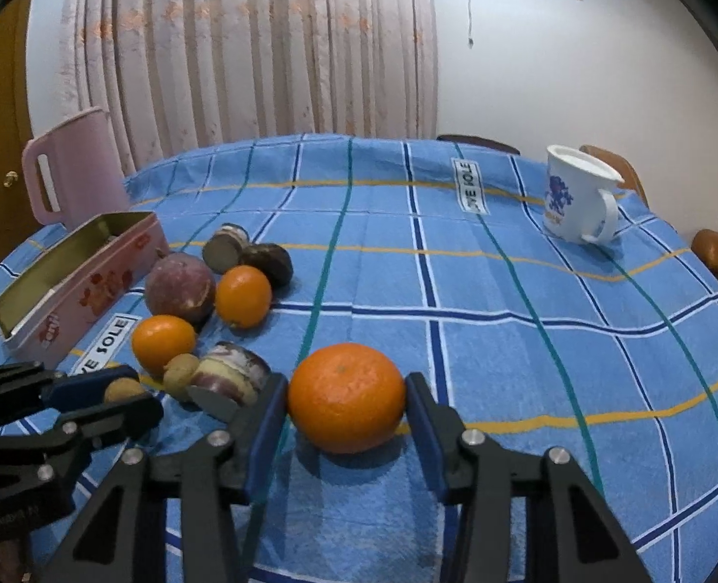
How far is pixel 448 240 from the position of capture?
0.270 meters

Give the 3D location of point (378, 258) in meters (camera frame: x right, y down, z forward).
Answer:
(0.016, -0.027, 0.244)

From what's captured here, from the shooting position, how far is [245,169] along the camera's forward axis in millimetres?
409

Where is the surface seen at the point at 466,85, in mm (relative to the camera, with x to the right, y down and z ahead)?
(903, -1700, 1940)

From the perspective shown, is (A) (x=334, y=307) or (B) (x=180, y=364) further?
(A) (x=334, y=307)

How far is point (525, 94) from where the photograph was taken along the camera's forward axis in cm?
172.3

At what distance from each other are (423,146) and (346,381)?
1.209ft

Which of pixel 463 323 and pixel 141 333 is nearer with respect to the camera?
pixel 141 333

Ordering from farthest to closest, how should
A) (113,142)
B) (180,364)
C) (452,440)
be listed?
(113,142) → (180,364) → (452,440)

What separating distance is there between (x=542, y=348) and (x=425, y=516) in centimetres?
12.3

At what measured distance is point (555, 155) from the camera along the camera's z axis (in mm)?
256

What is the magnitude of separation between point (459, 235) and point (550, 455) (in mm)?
240

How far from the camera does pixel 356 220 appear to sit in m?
0.303

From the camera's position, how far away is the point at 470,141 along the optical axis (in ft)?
6.048

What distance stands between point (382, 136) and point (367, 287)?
6.604 feet

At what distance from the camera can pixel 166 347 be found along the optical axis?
0.141m

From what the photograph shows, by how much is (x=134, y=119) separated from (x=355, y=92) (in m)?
1.242

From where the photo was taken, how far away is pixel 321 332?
0.590 ft

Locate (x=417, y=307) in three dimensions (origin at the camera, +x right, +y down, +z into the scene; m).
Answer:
(0.038, 0.010, 0.194)

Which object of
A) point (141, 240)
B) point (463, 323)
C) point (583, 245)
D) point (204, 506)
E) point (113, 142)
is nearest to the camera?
point (204, 506)

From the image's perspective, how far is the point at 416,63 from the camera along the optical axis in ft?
5.816

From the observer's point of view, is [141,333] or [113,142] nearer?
[141,333]

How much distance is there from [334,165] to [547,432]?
38.4 cm
